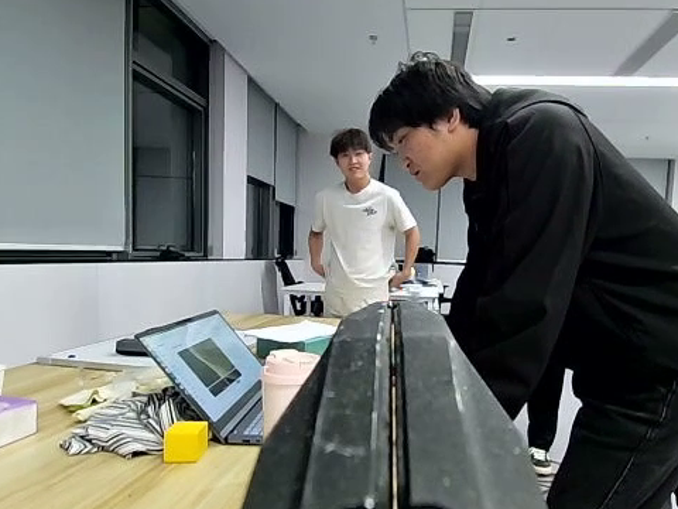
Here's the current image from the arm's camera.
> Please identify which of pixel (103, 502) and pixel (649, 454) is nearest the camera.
Should be pixel (103, 502).
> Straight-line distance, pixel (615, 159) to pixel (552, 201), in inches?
The distance is about 6.2 in.
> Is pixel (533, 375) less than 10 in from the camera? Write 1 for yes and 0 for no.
0
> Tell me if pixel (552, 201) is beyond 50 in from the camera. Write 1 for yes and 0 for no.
0
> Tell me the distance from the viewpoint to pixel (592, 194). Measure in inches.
The camera is 26.1 in from pixel (592, 194).
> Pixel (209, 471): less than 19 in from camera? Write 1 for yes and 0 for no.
0
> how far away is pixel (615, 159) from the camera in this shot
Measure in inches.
Looks like 27.4 in.
